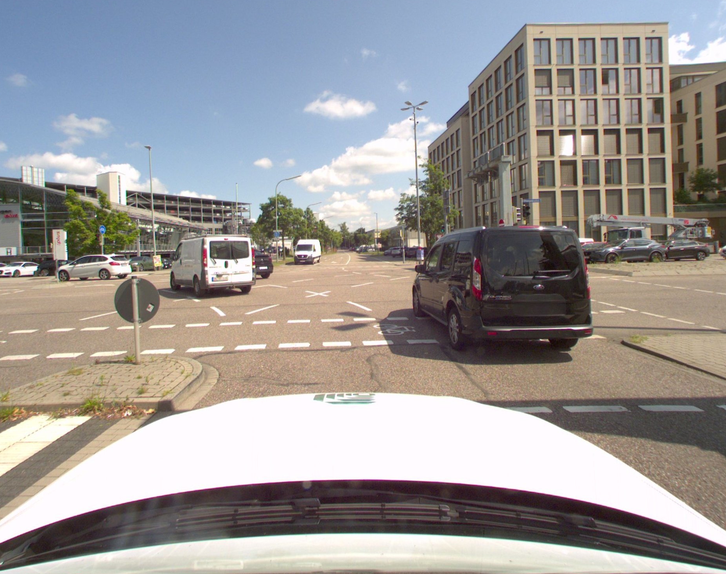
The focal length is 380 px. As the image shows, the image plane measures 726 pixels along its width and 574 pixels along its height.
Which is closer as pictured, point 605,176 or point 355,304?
point 355,304

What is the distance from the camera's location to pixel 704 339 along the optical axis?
6171 millimetres

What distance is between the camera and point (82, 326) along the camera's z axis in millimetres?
7890

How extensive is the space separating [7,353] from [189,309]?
4.05m

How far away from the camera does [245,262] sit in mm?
12197

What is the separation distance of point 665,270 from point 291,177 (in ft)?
107

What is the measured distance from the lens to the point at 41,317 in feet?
29.3

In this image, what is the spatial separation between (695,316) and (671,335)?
247 centimetres

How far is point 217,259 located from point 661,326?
35.7ft

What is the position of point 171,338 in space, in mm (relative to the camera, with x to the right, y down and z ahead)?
(-3477, 912, 6747)

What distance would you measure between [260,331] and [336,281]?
9.14 meters

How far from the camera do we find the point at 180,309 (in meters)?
9.69

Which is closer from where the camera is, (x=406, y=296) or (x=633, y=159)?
(x=406, y=296)

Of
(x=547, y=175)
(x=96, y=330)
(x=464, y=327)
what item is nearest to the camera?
(x=464, y=327)

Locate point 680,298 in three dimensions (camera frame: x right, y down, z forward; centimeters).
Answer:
(817, 25, 1044)

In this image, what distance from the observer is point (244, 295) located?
1245 cm

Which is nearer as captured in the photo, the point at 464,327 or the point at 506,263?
the point at 506,263

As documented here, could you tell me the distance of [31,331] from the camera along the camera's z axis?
7.52 metres

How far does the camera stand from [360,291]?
12.9 meters

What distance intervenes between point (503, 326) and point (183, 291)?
1225 centimetres

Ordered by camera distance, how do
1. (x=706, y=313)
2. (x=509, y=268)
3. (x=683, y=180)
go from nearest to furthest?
(x=509, y=268) < (x=706, y=313) < (x=683, y=180)

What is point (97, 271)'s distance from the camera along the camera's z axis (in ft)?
71.5

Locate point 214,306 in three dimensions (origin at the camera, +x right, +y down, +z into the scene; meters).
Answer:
(-4.02, 0.52, 10.06)
